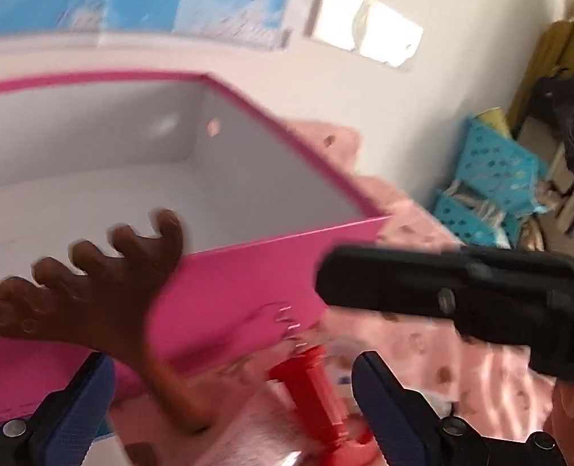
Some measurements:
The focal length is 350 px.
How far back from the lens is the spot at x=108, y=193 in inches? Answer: 11.9 inches.
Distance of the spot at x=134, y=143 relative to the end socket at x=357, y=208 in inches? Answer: Not in frame.
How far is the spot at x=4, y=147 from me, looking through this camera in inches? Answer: 9.4 inches.
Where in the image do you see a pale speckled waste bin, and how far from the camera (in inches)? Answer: Can't see any pale speckled waste bin.
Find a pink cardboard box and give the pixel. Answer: x=5, y=372
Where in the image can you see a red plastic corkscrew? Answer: x=308, y=407
